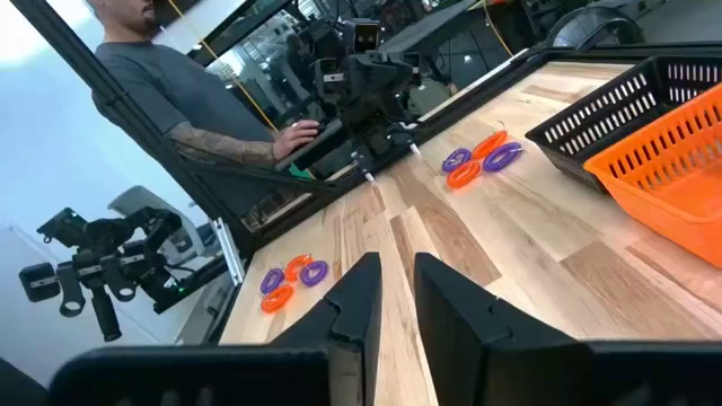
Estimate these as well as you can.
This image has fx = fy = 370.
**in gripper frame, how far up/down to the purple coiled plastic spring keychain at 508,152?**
53 mm down

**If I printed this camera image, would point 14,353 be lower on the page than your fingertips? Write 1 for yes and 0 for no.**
1

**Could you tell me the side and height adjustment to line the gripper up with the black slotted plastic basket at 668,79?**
297 mm to the right; 45 mm up

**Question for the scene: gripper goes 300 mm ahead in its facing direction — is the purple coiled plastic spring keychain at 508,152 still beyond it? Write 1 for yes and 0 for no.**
1

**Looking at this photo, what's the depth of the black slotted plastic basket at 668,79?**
roughly 372 mm

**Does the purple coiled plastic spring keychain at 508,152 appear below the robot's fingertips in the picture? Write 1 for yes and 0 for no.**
0

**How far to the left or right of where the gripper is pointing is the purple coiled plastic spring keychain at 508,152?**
181 mm to the right

